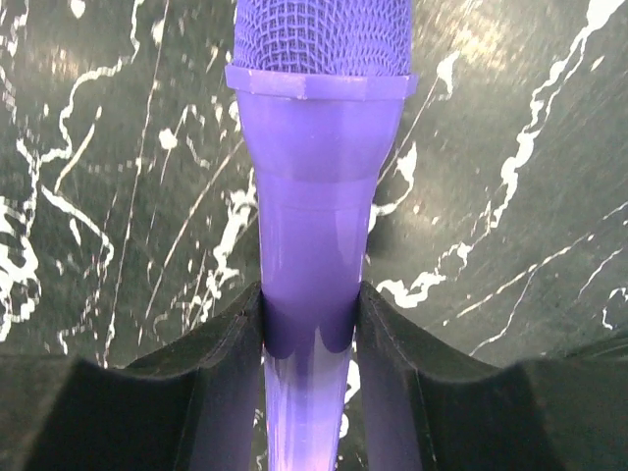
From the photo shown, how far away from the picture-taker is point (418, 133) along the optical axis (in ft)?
0.45

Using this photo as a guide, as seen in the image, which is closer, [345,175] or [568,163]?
[345,175]

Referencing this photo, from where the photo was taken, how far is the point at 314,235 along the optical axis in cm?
10.6

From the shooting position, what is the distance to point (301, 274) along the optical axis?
11.3cm

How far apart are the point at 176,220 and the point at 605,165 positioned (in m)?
0.17

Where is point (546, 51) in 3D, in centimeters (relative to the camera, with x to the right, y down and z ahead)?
(7.4, -6.0, 12.2)

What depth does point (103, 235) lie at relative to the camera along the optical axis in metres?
0.17

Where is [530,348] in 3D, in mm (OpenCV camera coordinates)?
(104, 53, 183)

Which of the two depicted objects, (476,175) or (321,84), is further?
(476,175)

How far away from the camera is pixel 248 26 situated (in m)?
0.09

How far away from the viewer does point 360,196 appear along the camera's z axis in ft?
0.35

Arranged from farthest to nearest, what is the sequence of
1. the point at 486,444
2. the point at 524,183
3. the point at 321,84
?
the point at 524,183 → the point at 321,84 → the point at 486,444

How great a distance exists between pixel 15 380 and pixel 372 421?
0.08 meters

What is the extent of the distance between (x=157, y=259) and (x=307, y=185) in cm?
10.4

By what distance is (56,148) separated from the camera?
0.492 feet

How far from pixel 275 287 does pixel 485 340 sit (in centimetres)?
11.7

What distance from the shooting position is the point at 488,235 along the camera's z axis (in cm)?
15.5
